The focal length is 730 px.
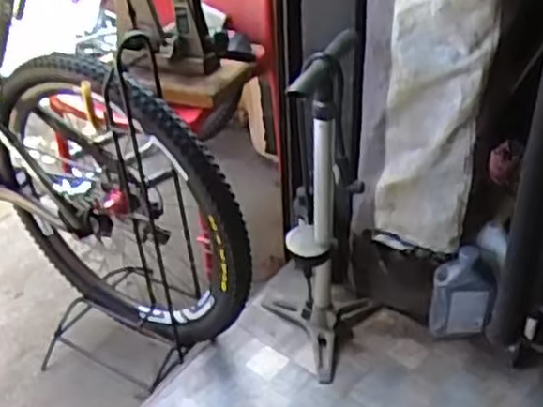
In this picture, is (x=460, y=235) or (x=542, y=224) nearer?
(x=542, y=224)

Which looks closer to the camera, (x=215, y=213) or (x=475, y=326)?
(x=215, y=213)

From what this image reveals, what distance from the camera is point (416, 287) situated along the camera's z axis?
1.50m

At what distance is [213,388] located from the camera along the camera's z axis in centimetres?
143.2

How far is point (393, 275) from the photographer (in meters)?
1.51

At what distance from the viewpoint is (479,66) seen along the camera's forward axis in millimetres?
1203

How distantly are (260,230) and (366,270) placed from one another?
0.41 metres

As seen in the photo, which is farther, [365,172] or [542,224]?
[365,172]

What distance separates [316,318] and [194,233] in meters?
0.32

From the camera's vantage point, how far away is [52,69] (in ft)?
4.36

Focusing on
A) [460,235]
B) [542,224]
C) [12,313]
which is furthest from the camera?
[12,313]

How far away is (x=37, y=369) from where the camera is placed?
1.64 meters

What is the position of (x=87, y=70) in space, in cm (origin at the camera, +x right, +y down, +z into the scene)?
(-32.5, -23.4, 128.5)

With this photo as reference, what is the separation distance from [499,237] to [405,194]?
0.22 metres

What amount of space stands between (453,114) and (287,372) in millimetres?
602

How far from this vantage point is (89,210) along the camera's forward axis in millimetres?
1415

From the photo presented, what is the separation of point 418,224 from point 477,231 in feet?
0.37

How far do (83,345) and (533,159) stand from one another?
1057 millimetres

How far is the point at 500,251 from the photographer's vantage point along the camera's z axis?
148.0 centimetres

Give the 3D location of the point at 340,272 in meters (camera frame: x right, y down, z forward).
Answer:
(0.150, 0.149, 1.585)

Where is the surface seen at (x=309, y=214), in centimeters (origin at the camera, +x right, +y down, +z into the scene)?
(8.4, 2.4, 163.3)

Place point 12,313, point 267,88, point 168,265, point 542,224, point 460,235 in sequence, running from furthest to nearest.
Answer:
point 267,88 → point 12,313 → point 168,265 → point 460,235 → point 542,224

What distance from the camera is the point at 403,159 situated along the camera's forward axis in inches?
52.74
